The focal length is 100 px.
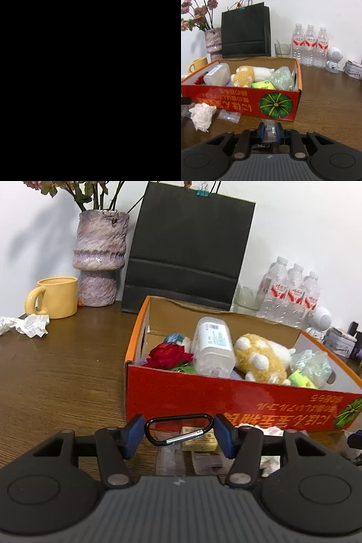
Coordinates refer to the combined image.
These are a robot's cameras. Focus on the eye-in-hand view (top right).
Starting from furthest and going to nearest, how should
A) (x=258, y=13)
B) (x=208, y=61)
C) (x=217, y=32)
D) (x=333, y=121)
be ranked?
(x=208, y=61) → (x=217, y=32) → (x=258, y=13) → (x=333, y=121)

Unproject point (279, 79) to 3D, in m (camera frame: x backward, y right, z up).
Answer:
(-0.258, 0.020, 0.027)

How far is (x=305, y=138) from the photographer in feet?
0.273

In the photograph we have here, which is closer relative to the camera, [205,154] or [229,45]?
[205,154]

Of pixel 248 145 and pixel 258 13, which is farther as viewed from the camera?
pixel 258 13

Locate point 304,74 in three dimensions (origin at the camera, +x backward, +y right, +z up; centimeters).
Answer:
(-42.4, 14.1, 7.2)

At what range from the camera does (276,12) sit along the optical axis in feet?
1.470

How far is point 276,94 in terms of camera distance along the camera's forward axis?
0.163 meters

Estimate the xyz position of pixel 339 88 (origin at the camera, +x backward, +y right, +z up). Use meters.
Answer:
(-0.325, 0.251, 0.015)

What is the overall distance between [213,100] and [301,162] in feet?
0.702

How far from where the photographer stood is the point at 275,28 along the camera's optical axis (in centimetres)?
49.9

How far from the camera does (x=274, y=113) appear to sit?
188 millimetres

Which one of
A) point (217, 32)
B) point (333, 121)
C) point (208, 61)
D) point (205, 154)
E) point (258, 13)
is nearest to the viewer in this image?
point (205, 154)

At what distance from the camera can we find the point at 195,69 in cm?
47.8

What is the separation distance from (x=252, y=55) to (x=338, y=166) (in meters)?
0.517

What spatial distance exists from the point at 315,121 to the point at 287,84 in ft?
0.351

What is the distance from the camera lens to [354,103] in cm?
24.5

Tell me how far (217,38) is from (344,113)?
26.38 inches

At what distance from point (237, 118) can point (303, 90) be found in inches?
8.03

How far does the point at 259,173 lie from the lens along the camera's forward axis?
38 mm

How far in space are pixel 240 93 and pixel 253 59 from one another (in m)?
0.234

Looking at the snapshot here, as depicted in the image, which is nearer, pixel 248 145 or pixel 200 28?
pixel 248 145

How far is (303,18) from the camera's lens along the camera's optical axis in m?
0.433
